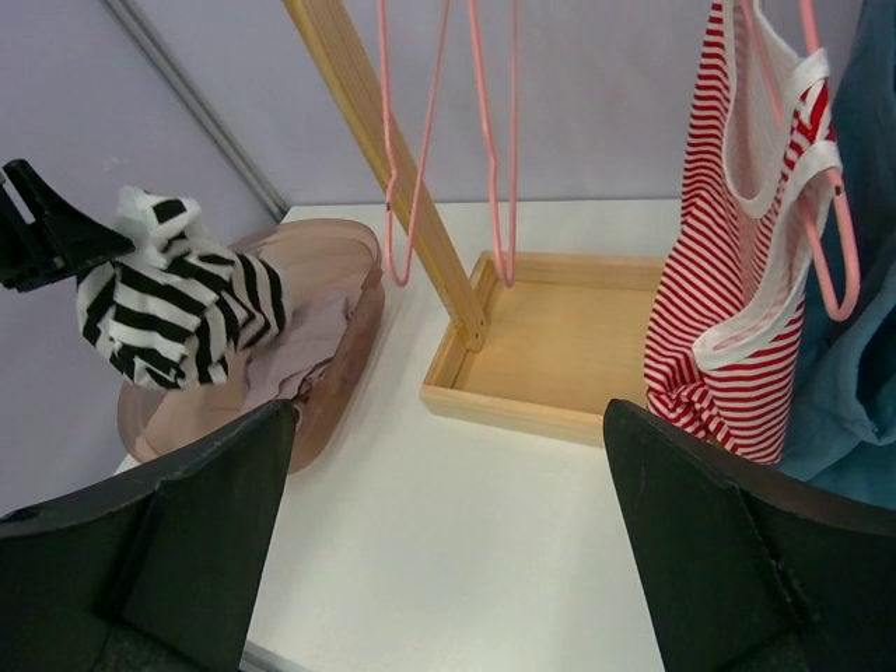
Determine the axial distance between the fingertips and the blue garment at [860, 461].
approximately 117 mm
What forward advance puts the fingertips level with the red-and-white striped garment at [735, 336]?
approximately 140 mm
Is the tool tip left of the blue garment at [860, 461]?
yes
You're trying to reach the red-and-white striped garment at [735, 336]. Move left or right?
right
